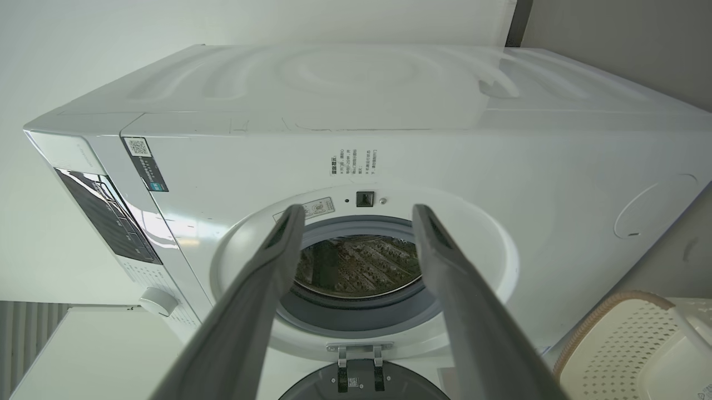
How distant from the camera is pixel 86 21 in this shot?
64.8cm

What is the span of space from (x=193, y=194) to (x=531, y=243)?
0.437m

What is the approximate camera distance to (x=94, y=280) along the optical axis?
1.222 meters

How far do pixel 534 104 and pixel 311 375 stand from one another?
63.0 cm

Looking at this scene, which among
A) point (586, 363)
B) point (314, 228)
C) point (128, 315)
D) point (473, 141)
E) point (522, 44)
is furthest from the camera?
point (128, 315)

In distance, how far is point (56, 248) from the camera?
3.546ft

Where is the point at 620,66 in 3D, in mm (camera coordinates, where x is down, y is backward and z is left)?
(-242, -481, -493)

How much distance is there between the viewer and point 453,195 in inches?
12.50

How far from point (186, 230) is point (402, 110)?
0.976 feet

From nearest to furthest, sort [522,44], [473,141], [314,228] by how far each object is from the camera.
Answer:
1. [473,141]
2. [314,228]
3. [522,44]

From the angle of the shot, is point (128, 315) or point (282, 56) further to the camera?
point (128, 315)

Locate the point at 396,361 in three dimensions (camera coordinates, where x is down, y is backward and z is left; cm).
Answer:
(37.1, -60.9, -9.5)

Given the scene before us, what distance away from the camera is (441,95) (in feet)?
1.165

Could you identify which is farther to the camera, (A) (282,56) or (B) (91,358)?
(B) (91,358)

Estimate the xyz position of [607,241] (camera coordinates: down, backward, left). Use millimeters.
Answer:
(67, -390, -374)

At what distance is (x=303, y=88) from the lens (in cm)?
37.2

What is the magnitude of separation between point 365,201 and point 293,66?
289 mm

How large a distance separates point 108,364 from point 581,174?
1759 millimetres

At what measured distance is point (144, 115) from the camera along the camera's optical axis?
288 millimetres

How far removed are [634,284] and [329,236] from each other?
53.2 cm

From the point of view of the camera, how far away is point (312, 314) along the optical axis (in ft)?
1.823

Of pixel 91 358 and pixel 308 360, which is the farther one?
pixel 91 358

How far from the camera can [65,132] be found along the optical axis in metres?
0.260
